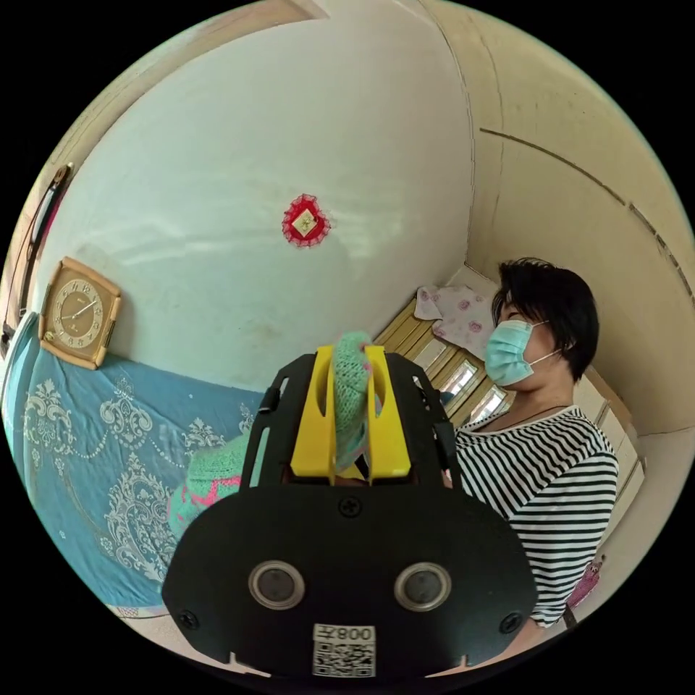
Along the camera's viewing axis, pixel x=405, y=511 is 4.5 centimeters out.
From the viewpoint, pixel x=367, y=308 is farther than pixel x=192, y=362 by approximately 88.3 centimeters.
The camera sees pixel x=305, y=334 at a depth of 153.8 centimeters.
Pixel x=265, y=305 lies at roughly 110.7 centimeters from the camera.
